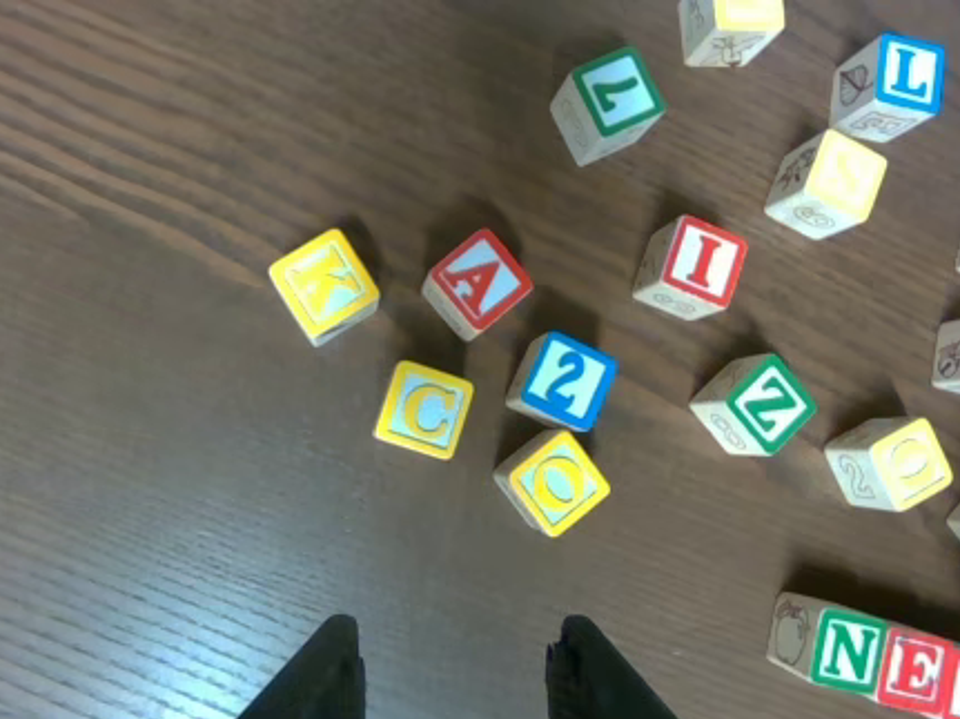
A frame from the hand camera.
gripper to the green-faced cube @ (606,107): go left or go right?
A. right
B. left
A

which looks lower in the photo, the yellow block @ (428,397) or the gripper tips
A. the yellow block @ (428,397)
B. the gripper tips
B

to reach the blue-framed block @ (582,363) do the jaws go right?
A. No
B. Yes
B

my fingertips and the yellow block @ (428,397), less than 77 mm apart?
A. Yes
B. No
B

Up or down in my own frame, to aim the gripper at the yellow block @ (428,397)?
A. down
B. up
A

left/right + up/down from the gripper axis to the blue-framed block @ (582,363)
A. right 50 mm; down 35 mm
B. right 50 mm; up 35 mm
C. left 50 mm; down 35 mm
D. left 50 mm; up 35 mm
A

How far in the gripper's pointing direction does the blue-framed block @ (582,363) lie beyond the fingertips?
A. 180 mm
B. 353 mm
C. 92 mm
A

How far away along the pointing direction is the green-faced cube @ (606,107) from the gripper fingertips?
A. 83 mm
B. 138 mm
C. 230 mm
C

